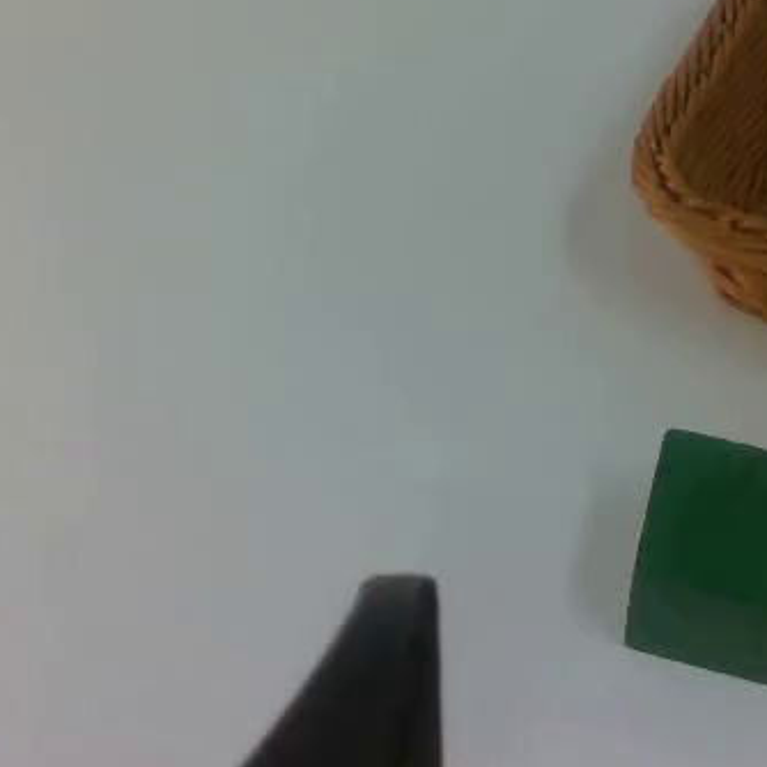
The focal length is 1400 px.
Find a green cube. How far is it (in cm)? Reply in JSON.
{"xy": [726, 572], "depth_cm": 37.7}
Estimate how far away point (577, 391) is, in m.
0.474
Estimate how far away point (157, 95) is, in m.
0.571
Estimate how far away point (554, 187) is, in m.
0.535
